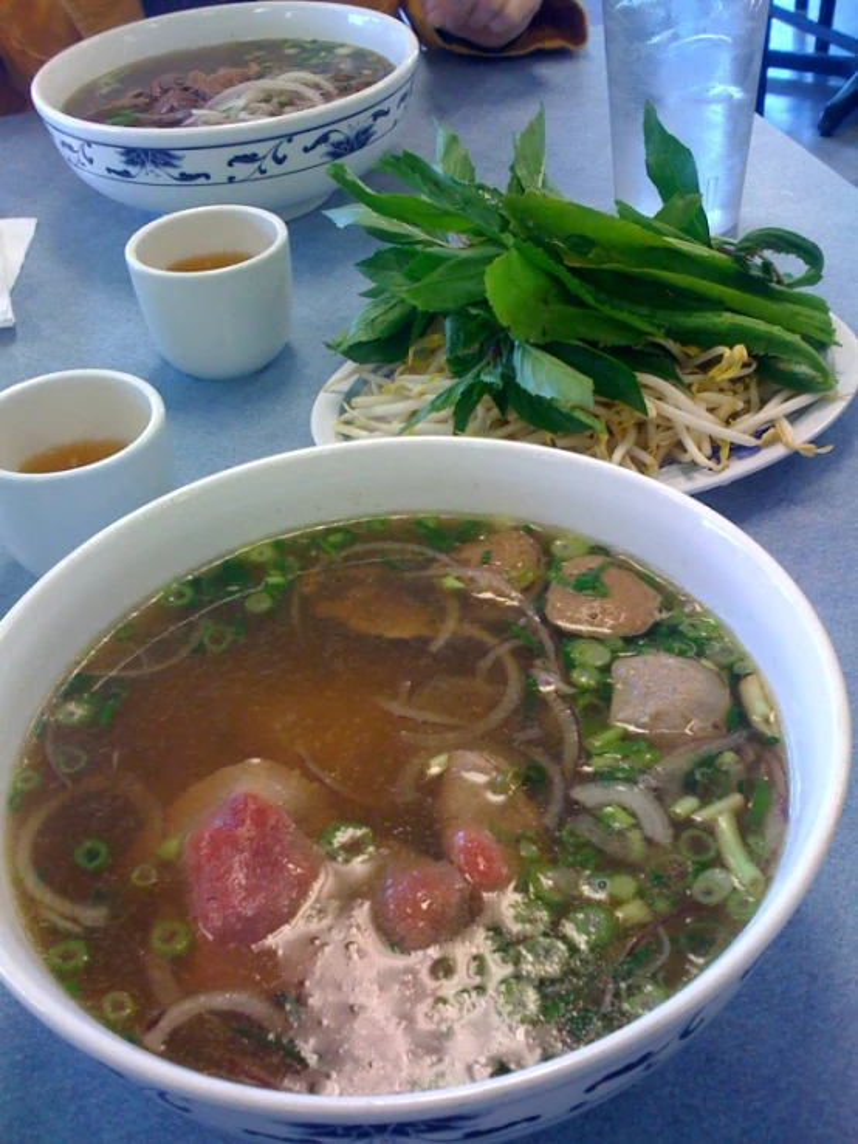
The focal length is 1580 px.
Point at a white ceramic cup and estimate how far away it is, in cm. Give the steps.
Position in the image: (214, 297)
Opposite edges: (186, 211), (245, 375)
Apparent span = sqrt((245 - 186)^2 + (375 - 211)^2) = 174 px
Real span ≈ 7.3 cm
Depth = focal length * real span / apparent span = 1580 * 7.3 / 174 = 66.3 cm
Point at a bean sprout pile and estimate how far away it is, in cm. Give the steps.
Position in the image: (628, 435)
Opposite edges: (330, 389), (823, 398)
Apparent span = sqrt((823 - 330)^2 + (398 - 389)^2) = 493 px
Real span ≈ 18.8 cm
Depth = focal length * real span / apparent span = 1580 * 18.8 / 493 = 60.3 cm
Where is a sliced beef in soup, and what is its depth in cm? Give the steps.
Position in the image: (248, 870)
Opposite edges: (229, 943), (265, 801)
Apparent span = sqrt((265 - 229)^2 + (943 - 801)^2) = 146 px
Real span ≈ 4.0 cm
Depth = focal length * real span / apparent span = 1580 * 4.0 / 146 = 43.3 cm
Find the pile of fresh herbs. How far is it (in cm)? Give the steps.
Position in the image: (569, 287)
Opposite edges: (360, 263), (829, 315)
Apparent span = sqrt((829 - 360)^2 + (315 - 263)^2) = 472 px
Real span ≈ 17.9 cm
Depth = focal length * real span / apparent span = 1580 * 17.9 / 472 = 59.9 cm
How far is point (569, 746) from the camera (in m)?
0.46
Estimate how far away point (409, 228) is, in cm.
65.1
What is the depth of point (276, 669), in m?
0.49
